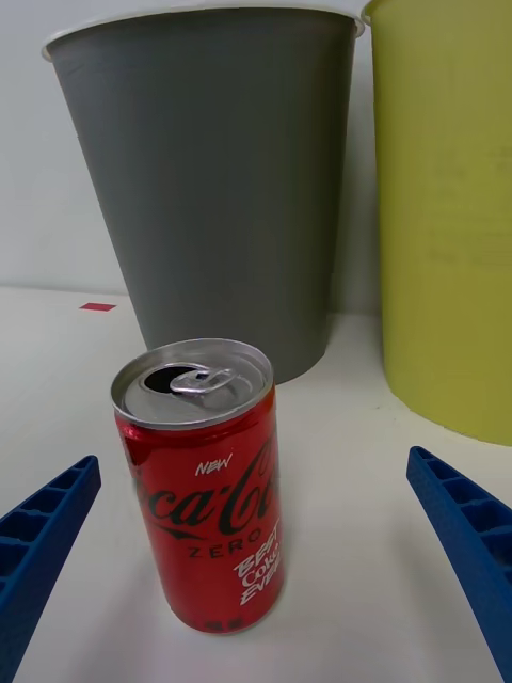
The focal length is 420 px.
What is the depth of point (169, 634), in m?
0.162
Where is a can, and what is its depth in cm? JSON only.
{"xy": [202, 487], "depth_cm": 12.2}
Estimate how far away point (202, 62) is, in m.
0.203
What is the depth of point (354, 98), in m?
0.351
